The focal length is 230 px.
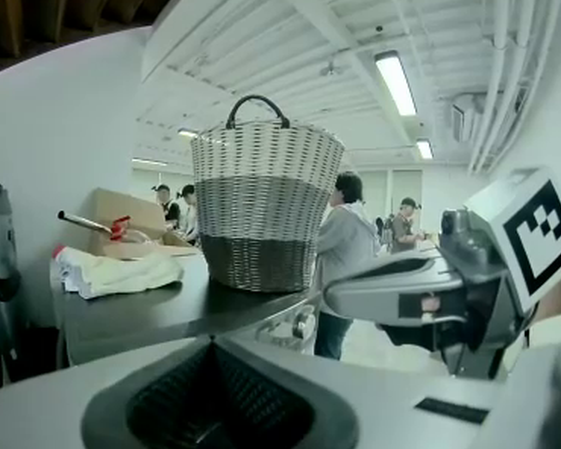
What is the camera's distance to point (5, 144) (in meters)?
0.67

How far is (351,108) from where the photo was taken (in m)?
3.15

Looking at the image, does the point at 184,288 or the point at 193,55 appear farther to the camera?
the point at 193,55

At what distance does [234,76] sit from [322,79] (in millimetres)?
1035

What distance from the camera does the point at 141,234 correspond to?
1.03 meters

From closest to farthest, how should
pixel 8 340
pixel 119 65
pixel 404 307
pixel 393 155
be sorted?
1. pixel 404 307
2. pixel 8 340
3. pixel 119 65
4. pixel 393 155

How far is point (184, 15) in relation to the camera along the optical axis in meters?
1.15

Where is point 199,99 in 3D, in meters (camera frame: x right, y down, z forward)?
(-1.003, -1.708, 2.696)

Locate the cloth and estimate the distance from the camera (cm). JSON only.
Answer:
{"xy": [117, 270], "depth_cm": 43.8}

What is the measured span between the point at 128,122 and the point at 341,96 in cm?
259.9

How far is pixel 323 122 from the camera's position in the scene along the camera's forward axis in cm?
369.7

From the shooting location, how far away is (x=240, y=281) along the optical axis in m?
0.57

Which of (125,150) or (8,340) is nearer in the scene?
(8,340)

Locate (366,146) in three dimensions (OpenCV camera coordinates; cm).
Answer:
(179.7, -155.9, 467.6)

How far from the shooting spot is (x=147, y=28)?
4.217 ft

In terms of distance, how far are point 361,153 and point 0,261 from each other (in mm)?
5617

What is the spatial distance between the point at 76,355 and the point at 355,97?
3463 mm

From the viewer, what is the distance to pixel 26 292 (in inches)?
34.36
